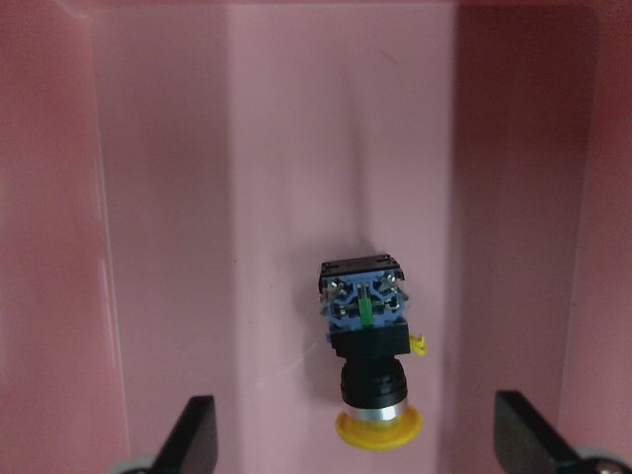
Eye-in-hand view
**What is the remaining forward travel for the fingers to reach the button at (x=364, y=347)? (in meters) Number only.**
0.028

